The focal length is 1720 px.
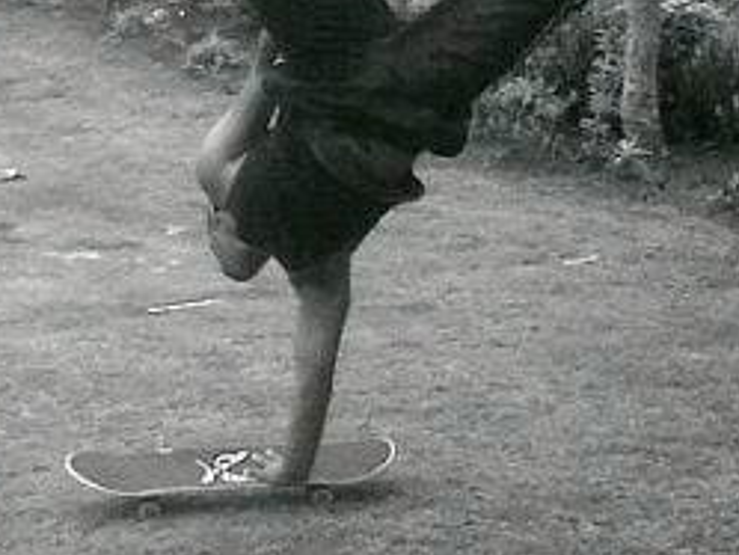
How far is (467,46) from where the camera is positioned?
15.6 feet

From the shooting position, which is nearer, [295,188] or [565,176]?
[295,188]

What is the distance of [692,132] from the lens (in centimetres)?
1258

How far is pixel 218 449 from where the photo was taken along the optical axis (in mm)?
5999

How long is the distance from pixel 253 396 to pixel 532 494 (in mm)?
1581

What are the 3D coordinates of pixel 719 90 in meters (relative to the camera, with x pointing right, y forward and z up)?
(2.49, 12.32, 1.33)

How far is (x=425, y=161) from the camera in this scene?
13.3 metres

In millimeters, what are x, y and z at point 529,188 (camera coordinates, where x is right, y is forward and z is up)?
(1146, 12377, 640)

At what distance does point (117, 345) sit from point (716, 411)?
8.91 feet

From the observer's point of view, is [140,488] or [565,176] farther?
[565,176]

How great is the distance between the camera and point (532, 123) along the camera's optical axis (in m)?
13.0

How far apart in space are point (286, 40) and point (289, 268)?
81 cm

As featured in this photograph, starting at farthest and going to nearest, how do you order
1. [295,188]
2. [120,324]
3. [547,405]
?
[120,324]
[547,405]
[295,188]

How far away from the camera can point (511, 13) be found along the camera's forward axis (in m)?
4.69

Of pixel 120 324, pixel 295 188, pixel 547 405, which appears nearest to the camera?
pixel 295 188

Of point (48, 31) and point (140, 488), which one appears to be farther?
point (48, 31)

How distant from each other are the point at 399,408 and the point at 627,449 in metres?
1.00

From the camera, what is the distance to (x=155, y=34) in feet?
56.9

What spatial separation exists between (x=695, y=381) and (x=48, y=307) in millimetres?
3329

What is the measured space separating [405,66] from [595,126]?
795 cm

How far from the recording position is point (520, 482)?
19.8 ft

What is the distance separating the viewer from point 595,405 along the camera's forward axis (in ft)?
23.3

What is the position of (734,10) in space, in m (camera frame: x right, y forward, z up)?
(3.76, 17.82, 2.76)
